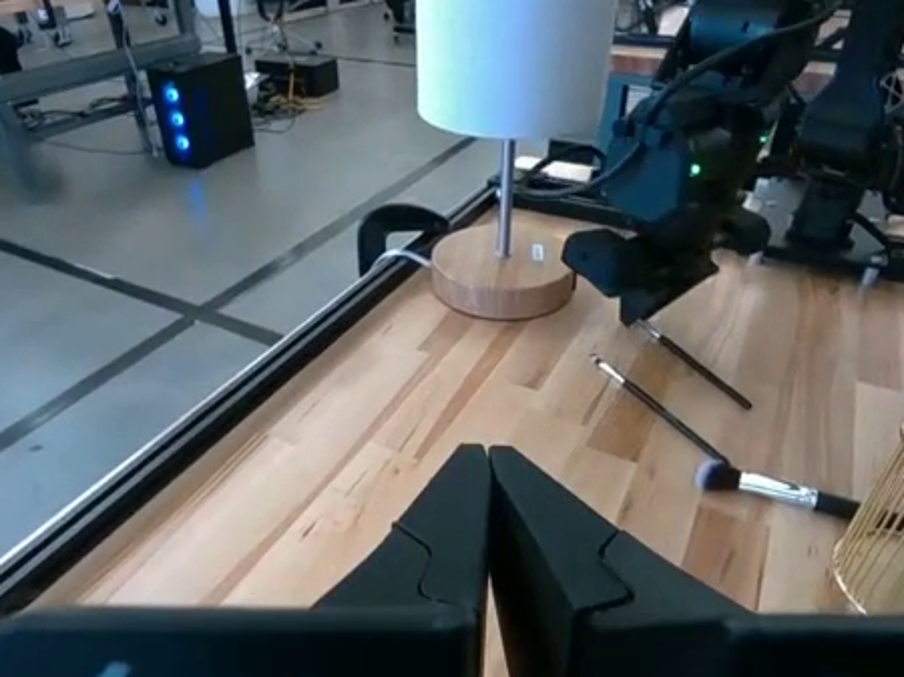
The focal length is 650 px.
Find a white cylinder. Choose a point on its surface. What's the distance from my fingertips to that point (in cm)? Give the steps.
Where the fingertips would meet: at (496, 481), depth ≈ 11.0 cm
White cylinder: at (515, 53), depth ≈ 46.7 cm
Ahead = object depth − fingertip depth = 46.7 − 11.0 = 35.7 cm
Right of the fingertips ≈ 4.7 cm
Down from the fingertips ≈ -24.5 cm
Total distance = √(ahead² + right² + down²) = √(35.7² + 4.7² + (-24.5)²) = 43.6 cm
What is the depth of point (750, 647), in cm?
3.6
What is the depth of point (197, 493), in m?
0.434
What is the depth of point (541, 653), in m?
0.074
